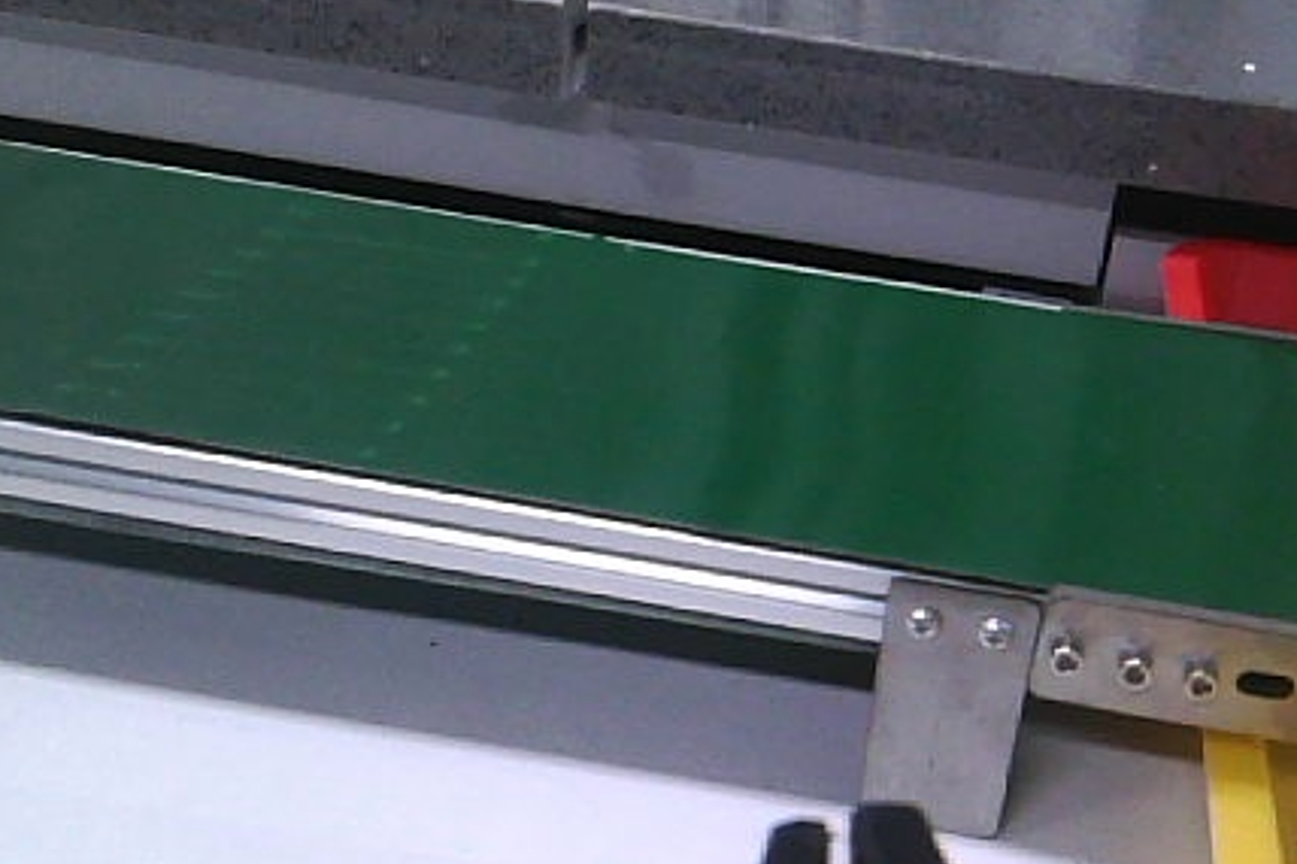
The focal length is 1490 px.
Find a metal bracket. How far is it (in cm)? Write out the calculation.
Pixel: (953, 665)
Opposite edges: (878, 692), (1020, 721)
Apparent size = √((1020 − 878)² + (721 − 692)²) = 145 px
Physical size ≈ 3.2 cm
Depth = focal length × physical size / apparent size = 1490 × 3.2 / 145 = 32.9 cm
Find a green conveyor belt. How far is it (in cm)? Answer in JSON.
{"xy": [786, 407], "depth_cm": 37.7}
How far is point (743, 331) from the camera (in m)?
0.411
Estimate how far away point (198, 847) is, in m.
0.328
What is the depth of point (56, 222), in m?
0.427
